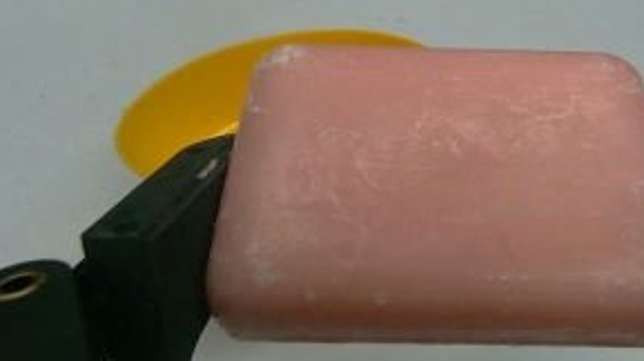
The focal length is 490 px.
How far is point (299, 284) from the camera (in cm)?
6.7
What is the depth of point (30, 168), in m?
0.218
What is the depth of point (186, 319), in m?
0.069
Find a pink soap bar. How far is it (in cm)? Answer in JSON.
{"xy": [455, 208], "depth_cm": 7.3}
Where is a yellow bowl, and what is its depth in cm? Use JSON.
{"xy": [186, 110], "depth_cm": 19.0}
